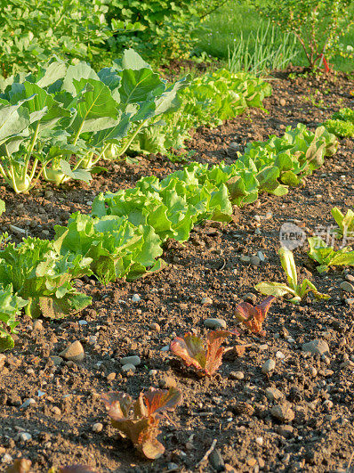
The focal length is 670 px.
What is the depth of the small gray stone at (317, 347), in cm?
275.6
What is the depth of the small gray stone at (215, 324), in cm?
290.4
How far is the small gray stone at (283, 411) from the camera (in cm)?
233.4
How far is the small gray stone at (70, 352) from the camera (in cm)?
260.7
